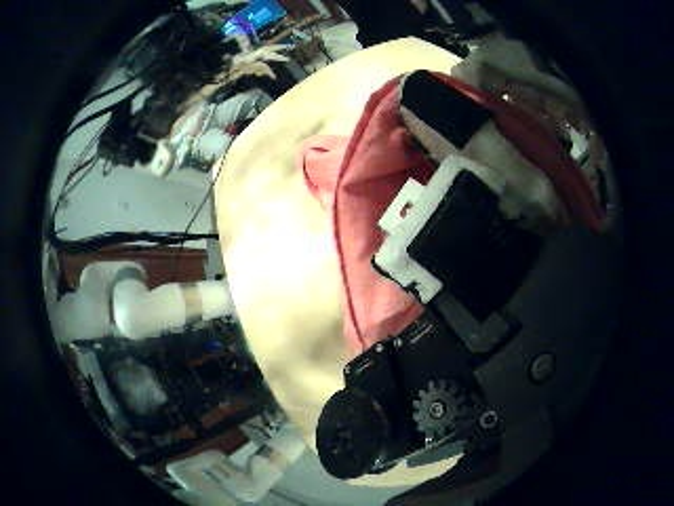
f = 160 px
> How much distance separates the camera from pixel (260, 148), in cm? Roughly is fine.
32
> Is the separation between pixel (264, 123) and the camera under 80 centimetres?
Yes.
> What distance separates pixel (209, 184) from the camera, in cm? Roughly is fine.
171
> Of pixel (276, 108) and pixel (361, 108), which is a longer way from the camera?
pixel (276, 108)
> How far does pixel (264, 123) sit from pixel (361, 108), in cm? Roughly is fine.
27
